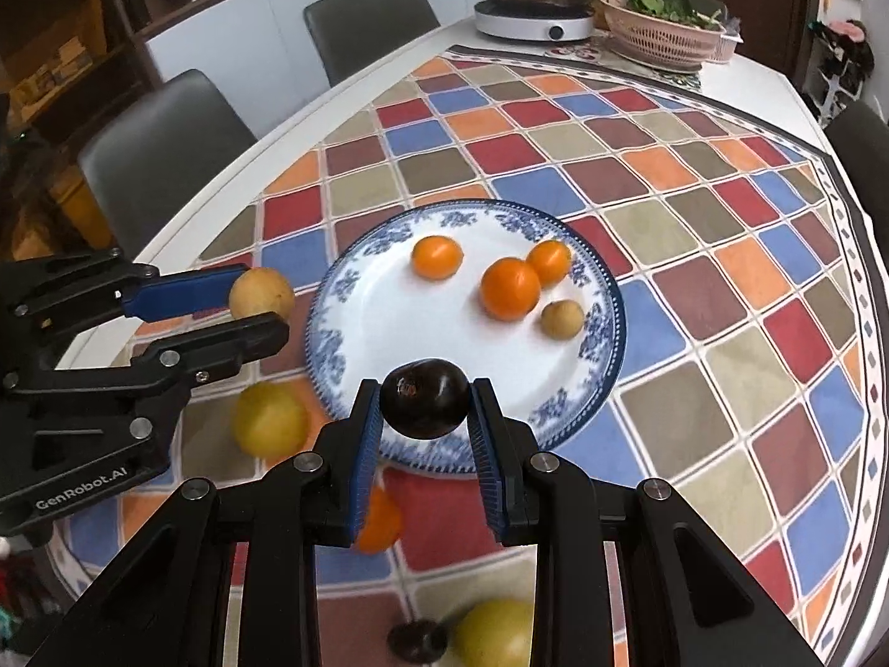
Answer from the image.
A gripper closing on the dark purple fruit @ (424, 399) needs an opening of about 3cm.
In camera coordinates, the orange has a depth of 16cm.
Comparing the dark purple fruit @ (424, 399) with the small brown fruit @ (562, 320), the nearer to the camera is the dark purple fruit.
